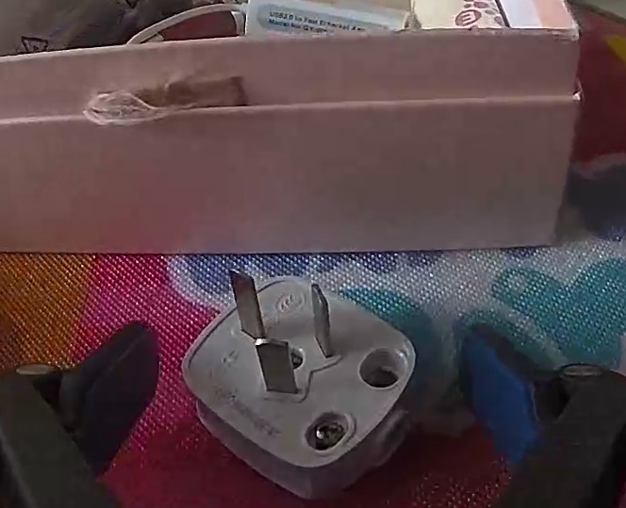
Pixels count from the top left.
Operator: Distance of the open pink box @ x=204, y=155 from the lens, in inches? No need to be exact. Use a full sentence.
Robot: The camera sees the open pink box @ x=204, y=155 at a depth of 7 in.
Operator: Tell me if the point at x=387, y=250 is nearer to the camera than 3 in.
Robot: No
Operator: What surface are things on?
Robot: A colorful patterned fabric
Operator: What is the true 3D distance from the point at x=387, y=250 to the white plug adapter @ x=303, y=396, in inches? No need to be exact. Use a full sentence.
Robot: A straight line from the point at x=387, y=250 to the white plug adapter @ x=303, y=396 would be 3 in long.
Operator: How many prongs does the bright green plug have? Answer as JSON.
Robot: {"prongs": 3, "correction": "The plug is white or grey, not bright green."}
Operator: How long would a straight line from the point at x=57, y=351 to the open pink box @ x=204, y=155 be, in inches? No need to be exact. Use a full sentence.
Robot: The direct distance between the point at x=57, y=351 and the open pink box @ x=204, y=155 works out to 3 in.
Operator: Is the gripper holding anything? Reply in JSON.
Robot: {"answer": "no"}
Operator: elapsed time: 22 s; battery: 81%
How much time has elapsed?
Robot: The elapsed time is 22 s.
